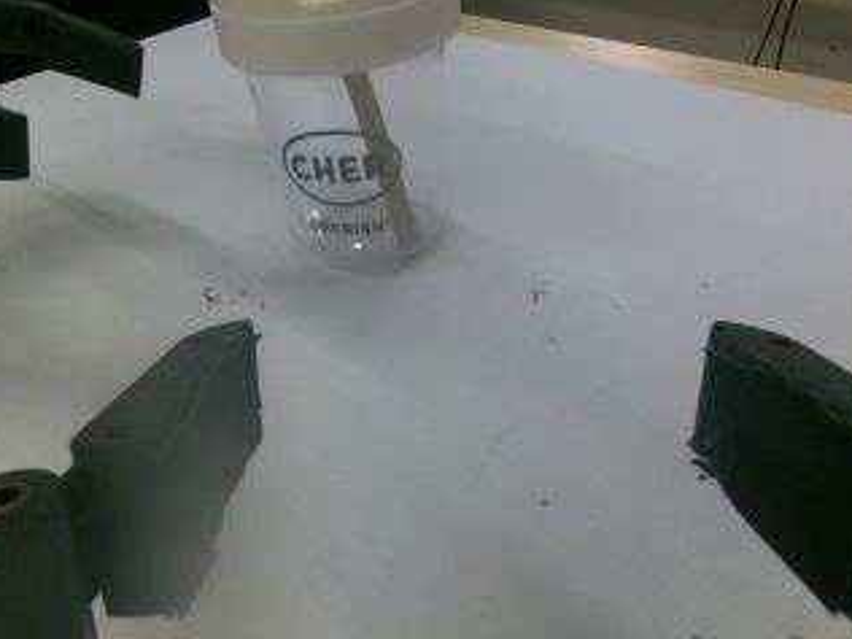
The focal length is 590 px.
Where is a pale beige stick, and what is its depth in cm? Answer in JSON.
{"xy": [359, 90], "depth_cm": 18.4}
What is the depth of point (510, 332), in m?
0.210
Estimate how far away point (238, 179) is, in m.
0.310
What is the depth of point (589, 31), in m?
1.447
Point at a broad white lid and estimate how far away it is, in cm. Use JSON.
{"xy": [292, 33], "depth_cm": 16.8}
